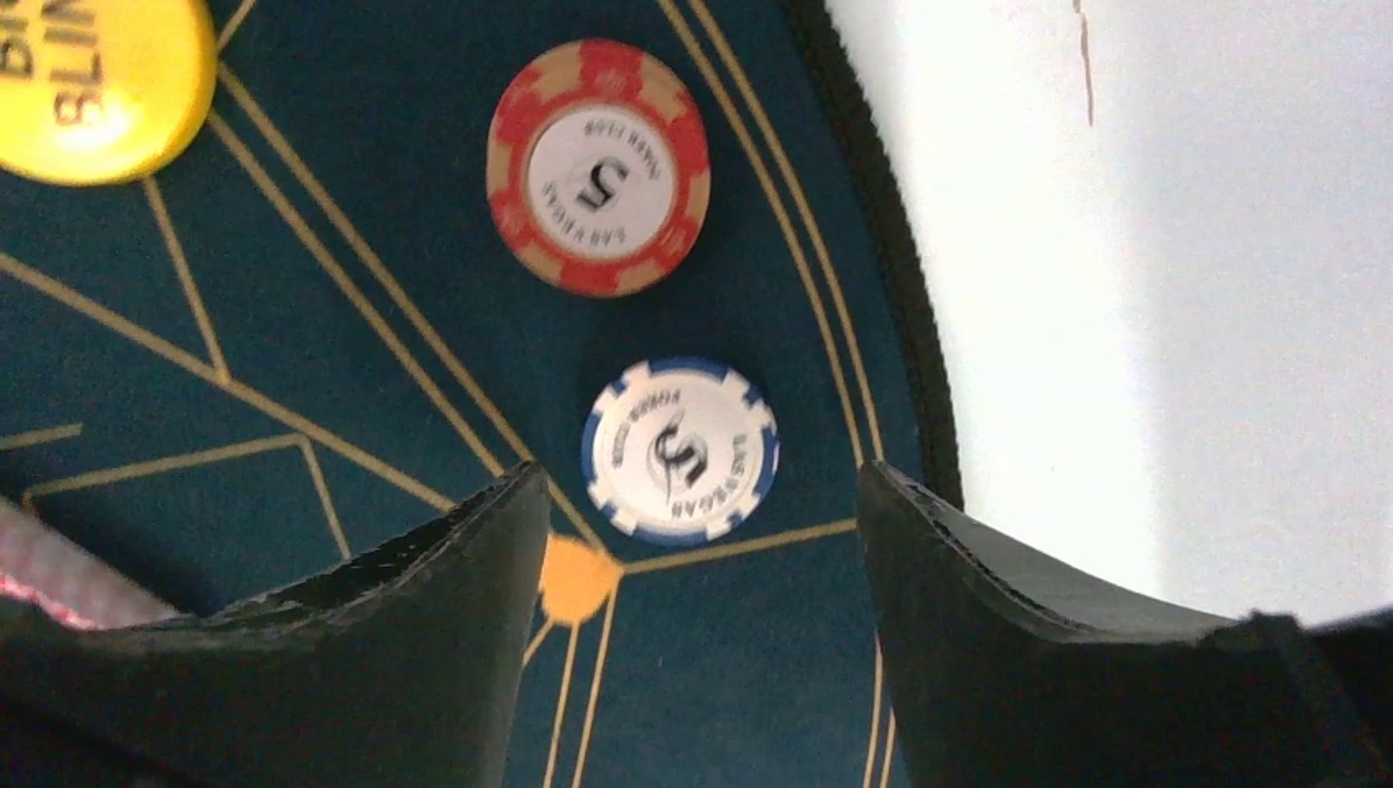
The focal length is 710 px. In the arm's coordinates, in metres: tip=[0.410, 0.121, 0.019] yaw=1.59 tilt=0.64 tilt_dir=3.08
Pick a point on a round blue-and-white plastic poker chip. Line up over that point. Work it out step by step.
Round blue-and-white plastic poker chip: pixel (679, 444)
Where the gripper would land: (699, 479)
Offset right in the picture ≈ -0.005 m
Offset up in the picture ≈ 0.010 m
Picture right, in the arm's axes = (cos(yaw), sin(yaw)) = (cos(1.59), sin(1.59)) = (-0.019, 1.000)
Picture up, in the arm's axes = (-sin(yaw), cos(yaw)) = (-1.000, -0.019)
Move = offset right × picture right + offset up × picture up = -0.005 × (-0.019, 1.000) + 0.010 × (-1.000, -0.019) = (-0.010, -0.005) m
New position = tip + move = (0.410, 0.121) + (-0.010, -0.005) = (0.400, 0.116) m
Distance to move = √((-0.010)² + (-0.005)²) = 0.011 m
Lined up to begin with (within 0.02 m)? 0.011 < 0.02, so yes
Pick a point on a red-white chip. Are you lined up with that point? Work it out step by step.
Red-white chip: pixel (597, 135)
Where the gripper would land: (699, 479)
Offset right in the picture ≈ -0.018 m
Offset up in the picture ≈ 0.068 m
Picture right, in the arm's axes = (cos(yaw), sin(yaw)) = (cos(1.59), sin(1.59)) = (-0.019, 1.000)
Picture up, in the arm's axes = (-sin(yaw), cos(yaw)) = (-1.000, -0.019)
Move = offset right × picture right + offset up × picture up = -0.018 × (-0.019, 1.000) + 0.068 × (-1.000, -0.019) = (-0.068, -0.019) m
New position = tip + move = (0.410, 0.121) + (-0.068, -0.019) = (0.342, 0.102) m
Distance to move = √((-0.068)² + (-0.019)²) = 0.071 m
Lined up (within 0.02 m)? 0.071 ≥ 0.02, so no
